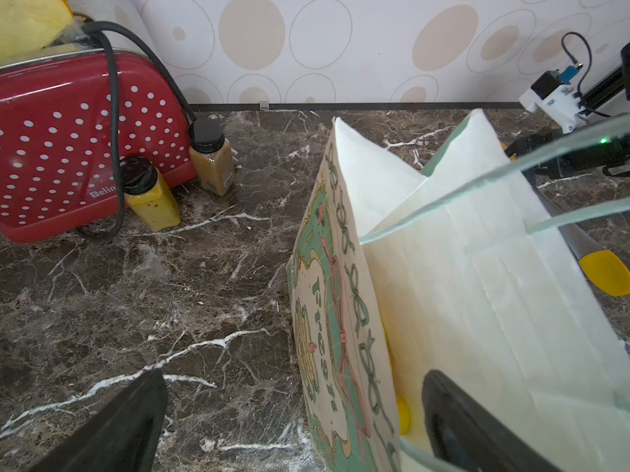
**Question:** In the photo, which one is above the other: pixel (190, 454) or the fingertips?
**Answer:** The fingertips

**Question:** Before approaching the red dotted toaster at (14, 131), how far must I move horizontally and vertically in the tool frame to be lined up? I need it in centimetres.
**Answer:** 25 centimetres to the left; 6 centimetres up

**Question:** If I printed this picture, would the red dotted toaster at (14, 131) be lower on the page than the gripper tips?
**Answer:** No

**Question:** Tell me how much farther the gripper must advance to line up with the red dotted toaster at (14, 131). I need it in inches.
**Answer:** About 8 inches

